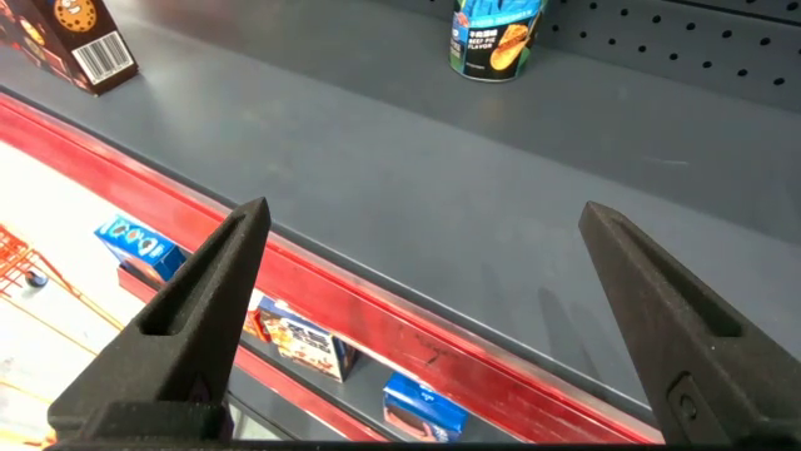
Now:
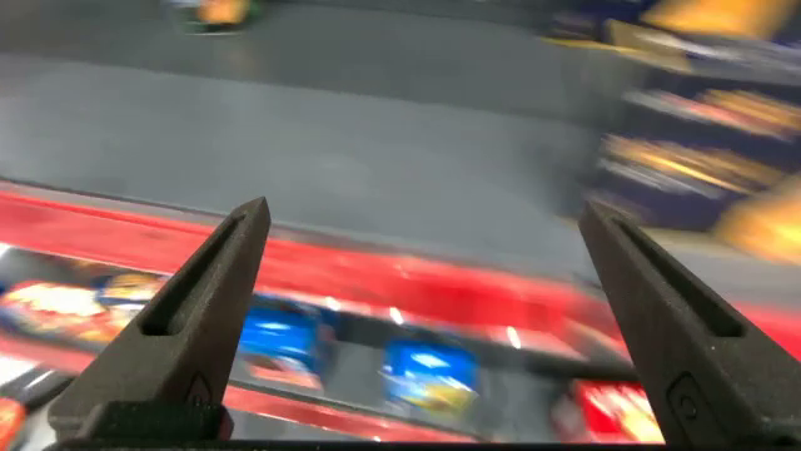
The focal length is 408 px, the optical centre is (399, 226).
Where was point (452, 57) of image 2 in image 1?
[717, 181]
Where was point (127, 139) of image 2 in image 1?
[325, 217]
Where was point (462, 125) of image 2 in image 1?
[745, 299]
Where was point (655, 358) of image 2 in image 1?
on the gripper
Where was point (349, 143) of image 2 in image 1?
[594, 291]
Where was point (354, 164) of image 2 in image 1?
[603, 329]
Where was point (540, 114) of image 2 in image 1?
out of view
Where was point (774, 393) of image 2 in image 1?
on the gripper
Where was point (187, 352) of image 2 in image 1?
on the gripper
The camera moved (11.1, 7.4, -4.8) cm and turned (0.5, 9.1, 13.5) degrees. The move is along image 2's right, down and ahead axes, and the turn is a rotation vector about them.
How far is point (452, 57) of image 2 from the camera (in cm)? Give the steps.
Match in image 1: (717, 181)
Lens distortion: small
Corrected for the turn = (717, 181) rotated by (-0.5, -9.1, -13.5) degrees = (607, 130)
Parallax in x = 607 - 452 = 155 px
Pixels from centre = 607 - 399 = 208 px
Depth = (focal length * move right - pixels from centre * move ahead) / parallax = (408 * 11.1 - 208 * (-4.8)) / 155 = (4528.8 - (-998.4)) / 155 = 5527.2 / 155 = 35.7 cm
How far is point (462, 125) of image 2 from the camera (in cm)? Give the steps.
Match in image 1: (745, 299)
Lens distortion: small
Corrected for the turn = (745, 299) rotated by (-0.5, -9.1, -13.5) degrees = (653, 228)
Parallax in x = 653 - 462 = 191 px
Pixels from centre = 653 - 399 = 254 px
Depth = (focal length * move right - pixels from centre * move ahead) / parallax = (408 * 11.1 - 254 * (-4.8)) / 191 = (4528.8 - (-1219.2)) / 191 = 5748 / 191 = 30.1 cm
